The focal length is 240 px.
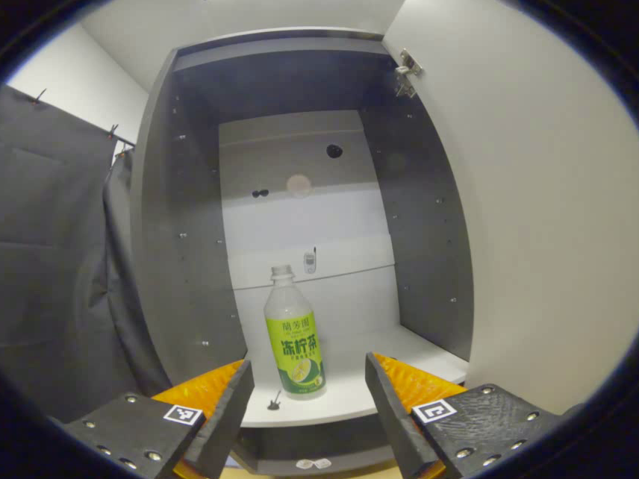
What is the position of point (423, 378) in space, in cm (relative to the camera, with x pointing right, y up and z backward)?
(5.4, -8.0, -9.4)

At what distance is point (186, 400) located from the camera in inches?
2.95

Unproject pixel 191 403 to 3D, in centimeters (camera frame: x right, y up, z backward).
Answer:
(-5.7, -8.8, -7.4)

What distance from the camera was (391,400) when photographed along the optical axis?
8.1 centimetres

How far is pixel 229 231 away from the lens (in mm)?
553

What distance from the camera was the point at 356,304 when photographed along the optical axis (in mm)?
583

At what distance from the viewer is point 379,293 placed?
1.938 feet

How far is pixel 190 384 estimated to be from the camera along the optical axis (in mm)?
88

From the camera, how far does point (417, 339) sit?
0.446 m

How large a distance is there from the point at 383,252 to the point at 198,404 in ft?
1.864

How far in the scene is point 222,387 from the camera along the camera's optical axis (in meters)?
0.093

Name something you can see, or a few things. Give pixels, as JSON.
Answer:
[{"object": "grey cabinet", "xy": [184, 223]}, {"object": "cabinet door", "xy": [542, 209]}, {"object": "clear bottle", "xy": [292, 336]}]
